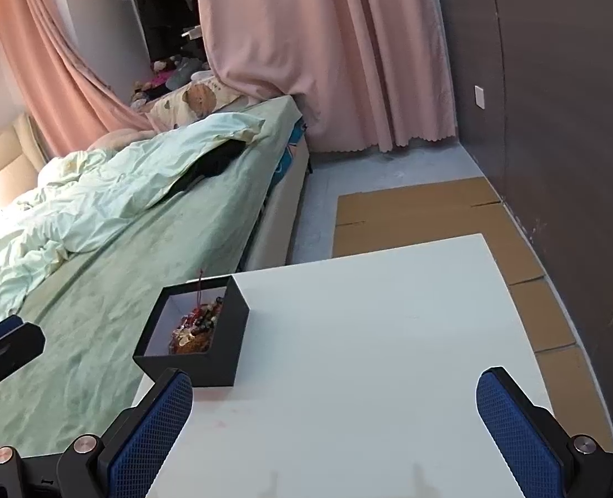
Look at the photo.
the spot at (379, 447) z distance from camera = 9.6 in
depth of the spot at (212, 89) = 67.7 in
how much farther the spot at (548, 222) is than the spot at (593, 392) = 11.0 in
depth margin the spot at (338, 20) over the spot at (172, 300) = 36.8 in
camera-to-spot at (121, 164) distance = 48.3 in
